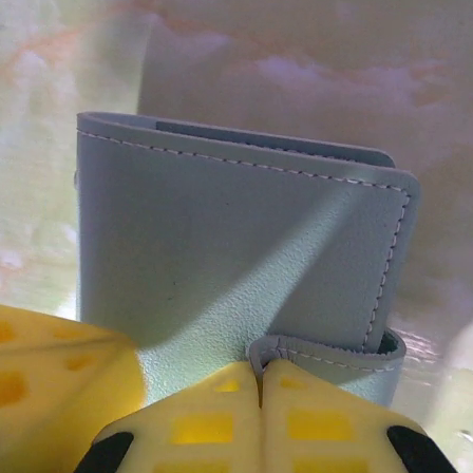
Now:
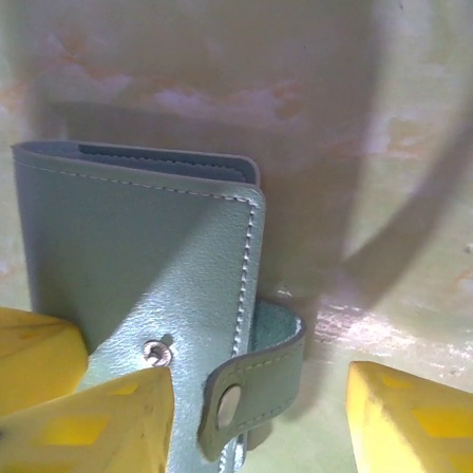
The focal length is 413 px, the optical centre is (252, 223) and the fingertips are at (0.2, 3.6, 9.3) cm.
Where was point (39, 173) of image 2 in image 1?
[120, 148]
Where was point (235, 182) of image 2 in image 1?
[390, 168]
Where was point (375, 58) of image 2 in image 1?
out of view
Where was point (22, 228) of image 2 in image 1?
[81, 216]
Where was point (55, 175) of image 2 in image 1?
[145, 152]
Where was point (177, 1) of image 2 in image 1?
out of view
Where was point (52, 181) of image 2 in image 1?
[140, 158]
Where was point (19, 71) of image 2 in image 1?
[70, 14]
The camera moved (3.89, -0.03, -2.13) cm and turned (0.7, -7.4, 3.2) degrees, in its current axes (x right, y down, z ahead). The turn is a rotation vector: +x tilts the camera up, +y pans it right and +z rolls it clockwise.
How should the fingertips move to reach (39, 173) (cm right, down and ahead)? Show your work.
Match in image 1: (120, 148)
Lens distortion: small
With the camera's turn undone = (120, 148) rotated by (-0.7, 7.4, -3.2) degrees = (173, 161)
Parallax in x = 173 − 39 = 134 px
Pixels from centre = 173 − 252 = -79 px
Depth = (focal length × move right − pixels from centre × move ahead) ÷ parallax = (413 × 3.89 − (-79) × (-2.13)) ÷ 134 = (1606.57 − 168.27) ÷ 134 = 1438.3 ÷ 134 = 10.7 cm
Right of the camera = (x − centre x) × depth ÷ focal length = (39 − 252) × 10.7 ÷ 413 = -5.5 cm
Down from the camera = (y − centre y) × depth ÷ focal length = (173 − 223) × 10.7 ÷ 413 = -1.3 cm
Offset = (right, down, depth) − fingertips = (-5.5, -1.3, 10.7) − (0.2, 3.6, 9.3) = (-5.7, -4.9, 1.4) cm
If I closed now, would that point be between the fingertips? no
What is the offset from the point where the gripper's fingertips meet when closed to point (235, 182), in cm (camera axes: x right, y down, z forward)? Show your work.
Match in image 1: (390, 168)
Lens distortion: small
With the camera's turn undone = (390, 168) rotated by (-0.7, 7.4, -3.2) degrees = (449, 161)
Parallax in x = 449 − 235 = 214 px
Pixels from centre = 449 − 252 = 197 px
Depth = (focal length × move right − pixels from centre × move ahead) ÷ parallax = (413 × 3.89 − 197 × (-2.13)) ÷ 214 = (1606.57 − (-419.61)) ÷ 214 = 2026.18 ÷ 214 = 9.5 cm
Right of the camera = (x − centre x) × depth ÷ focal length = (235 − 252) × 9.5 ÷ 413 = -0.4 cm
Down from the camera = (y − centre y) × depth ÷ focal length = (182 − 223) × 9.5 ÷ 413 = -0.9 cm
Offset = (right, down, depth) − fingertips = (-0.4, -0.9, 9.5) − (0.2, 3.6, 9.3) = (-0.6, -4.5, 0.2) cm
If I closed now, would that point be between the fingertips? no
